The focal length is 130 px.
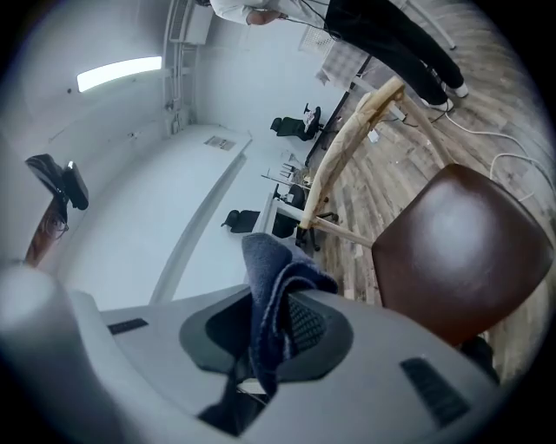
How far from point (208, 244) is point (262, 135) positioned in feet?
8.566

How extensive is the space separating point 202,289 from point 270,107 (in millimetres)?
3221

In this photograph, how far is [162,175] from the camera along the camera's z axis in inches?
60.77

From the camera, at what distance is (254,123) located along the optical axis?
2.471m

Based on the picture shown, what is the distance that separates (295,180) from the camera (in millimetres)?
2169

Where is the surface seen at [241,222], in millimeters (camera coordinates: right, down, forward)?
(-372, 9, 1625)

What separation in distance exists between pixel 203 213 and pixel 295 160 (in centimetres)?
229.0

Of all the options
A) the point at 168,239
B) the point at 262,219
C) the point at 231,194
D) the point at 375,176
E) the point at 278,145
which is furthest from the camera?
the point at 278,145

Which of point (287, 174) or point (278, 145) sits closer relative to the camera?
point (287, 174)

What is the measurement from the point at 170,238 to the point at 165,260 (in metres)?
0.240

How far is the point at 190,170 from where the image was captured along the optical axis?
1742 mm

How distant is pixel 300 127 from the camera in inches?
81.05

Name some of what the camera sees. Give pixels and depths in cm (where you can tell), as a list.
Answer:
- cloth [268, 283]: 8.5 cm
- seat [460, 251]

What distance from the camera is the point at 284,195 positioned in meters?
1.467

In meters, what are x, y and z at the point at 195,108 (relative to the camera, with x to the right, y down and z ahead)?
(-1.719, -2.610, 2.213)

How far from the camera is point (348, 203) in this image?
3.730 ft

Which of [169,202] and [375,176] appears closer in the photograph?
[375,176]

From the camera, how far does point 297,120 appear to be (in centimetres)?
217.8
